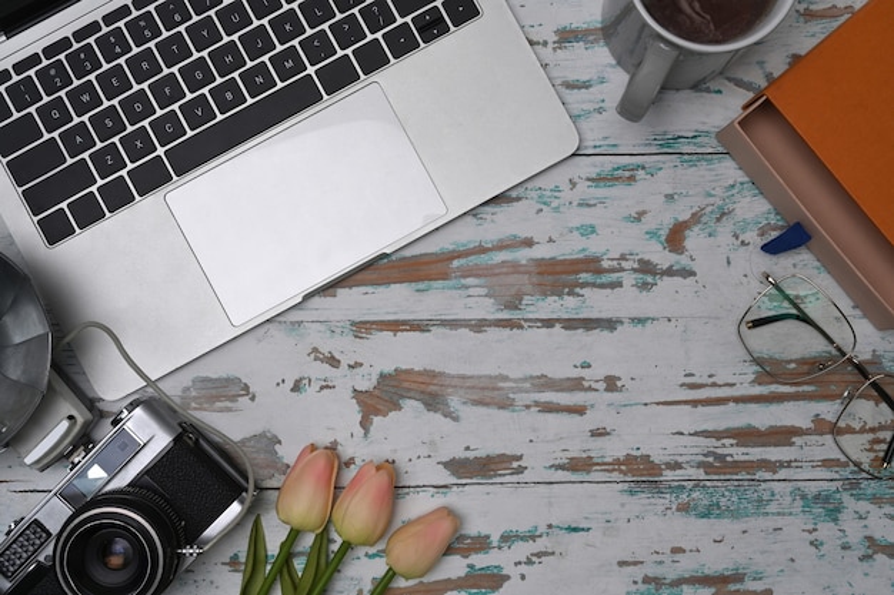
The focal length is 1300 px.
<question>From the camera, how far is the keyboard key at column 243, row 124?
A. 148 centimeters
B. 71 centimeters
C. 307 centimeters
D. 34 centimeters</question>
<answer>B</answer>
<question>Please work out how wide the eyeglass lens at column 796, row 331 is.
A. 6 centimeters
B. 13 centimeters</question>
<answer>A</answer>
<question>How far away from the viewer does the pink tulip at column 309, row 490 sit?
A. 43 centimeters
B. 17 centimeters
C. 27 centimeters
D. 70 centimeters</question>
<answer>D</answer>
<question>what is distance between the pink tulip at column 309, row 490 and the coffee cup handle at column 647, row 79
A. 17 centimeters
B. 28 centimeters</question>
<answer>B</answer>
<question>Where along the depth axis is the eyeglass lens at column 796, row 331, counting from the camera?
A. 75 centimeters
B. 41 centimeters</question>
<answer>A</answer>
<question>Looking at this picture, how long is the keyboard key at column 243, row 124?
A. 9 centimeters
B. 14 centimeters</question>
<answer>A</answer>
